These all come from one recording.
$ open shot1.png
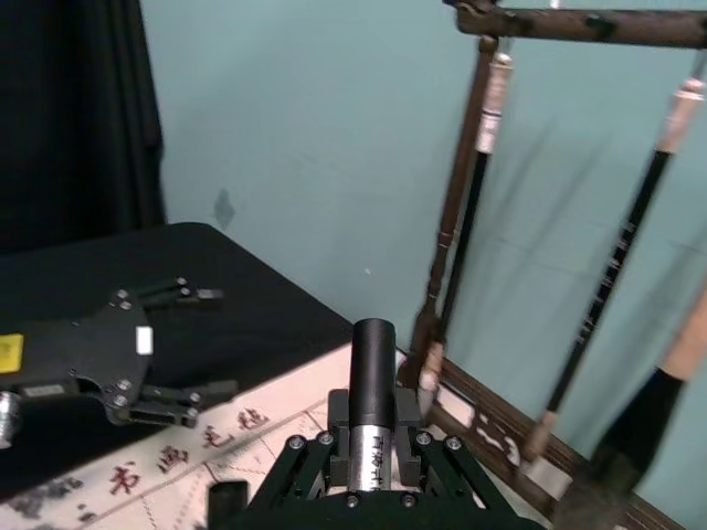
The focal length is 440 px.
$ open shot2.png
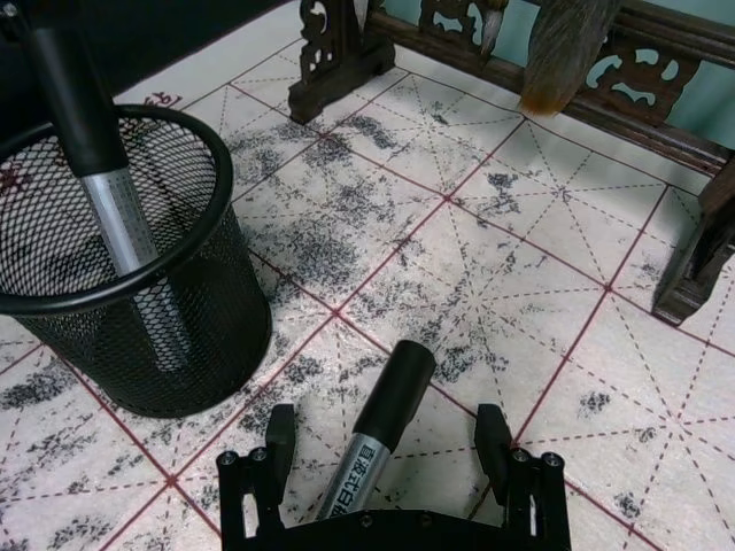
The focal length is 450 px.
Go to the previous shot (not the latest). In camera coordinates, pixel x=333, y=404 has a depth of 6.2 inches.
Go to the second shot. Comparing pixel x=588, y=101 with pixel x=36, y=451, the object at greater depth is pixel x=588, y=101.
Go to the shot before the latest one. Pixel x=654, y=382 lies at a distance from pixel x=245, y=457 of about 11.8 inches.
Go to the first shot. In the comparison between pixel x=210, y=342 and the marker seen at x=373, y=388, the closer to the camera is the marker seen at x=373, y=388.
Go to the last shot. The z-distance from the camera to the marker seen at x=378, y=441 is 6.8 inches.
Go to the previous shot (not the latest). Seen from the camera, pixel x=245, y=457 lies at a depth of 14.3 inches.
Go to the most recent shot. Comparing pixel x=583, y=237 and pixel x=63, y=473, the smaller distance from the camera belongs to pixel x=63, y=473.
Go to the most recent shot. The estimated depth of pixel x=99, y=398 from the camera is 7.8 inches.
